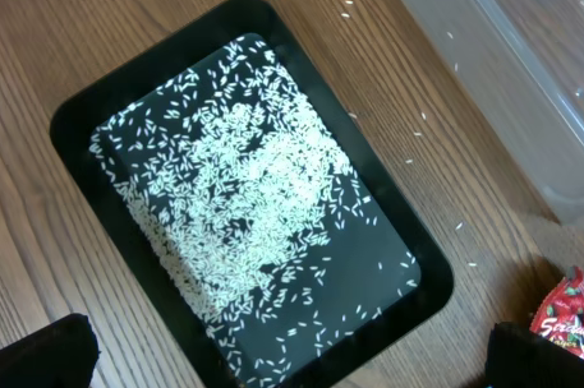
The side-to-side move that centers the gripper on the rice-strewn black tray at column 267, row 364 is 2cm left.
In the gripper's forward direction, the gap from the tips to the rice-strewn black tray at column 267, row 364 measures 15cm.
